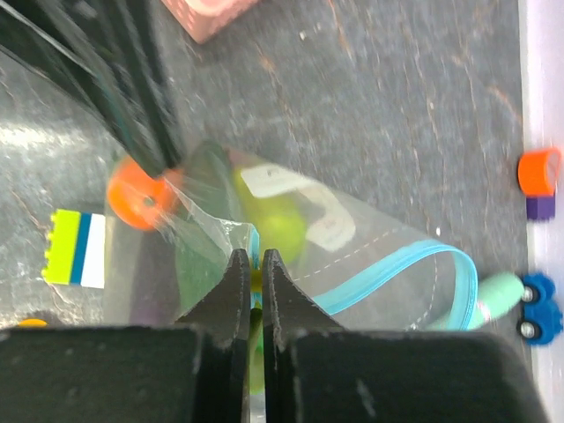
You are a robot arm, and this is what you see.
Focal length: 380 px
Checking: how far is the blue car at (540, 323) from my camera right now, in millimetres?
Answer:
491 millimetres
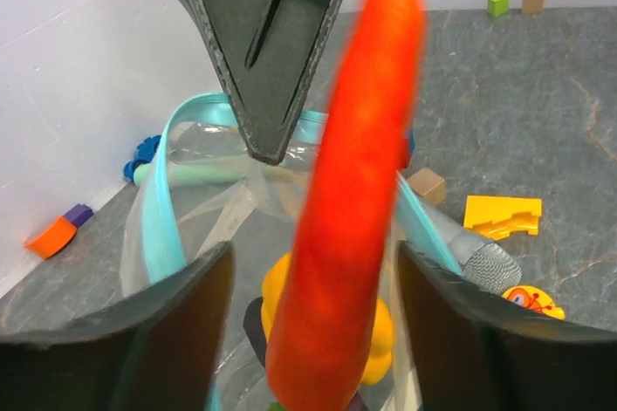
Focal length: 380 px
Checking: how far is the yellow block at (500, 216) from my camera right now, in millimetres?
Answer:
341 millimetres
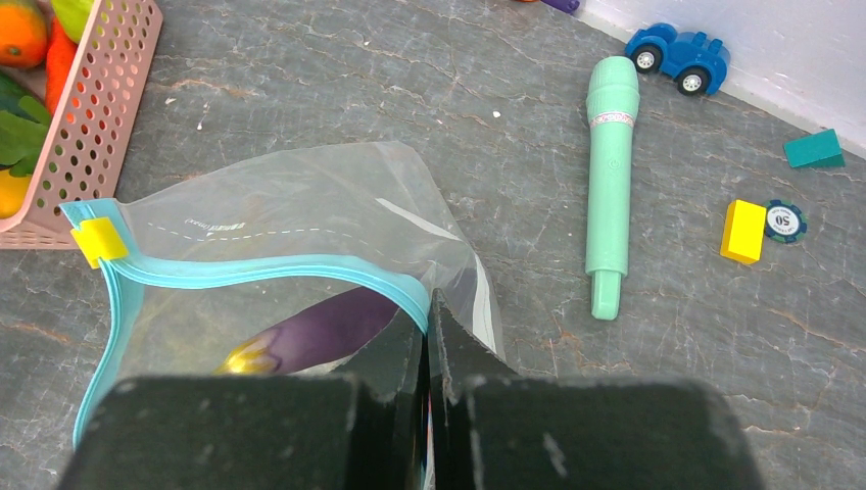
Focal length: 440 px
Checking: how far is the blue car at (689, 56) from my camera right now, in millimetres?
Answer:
411 millimetres
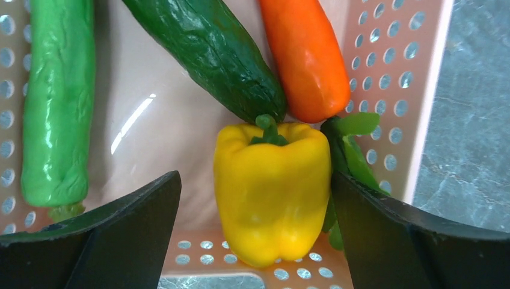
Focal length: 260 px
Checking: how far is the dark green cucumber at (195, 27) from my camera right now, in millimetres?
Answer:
132 millimetres
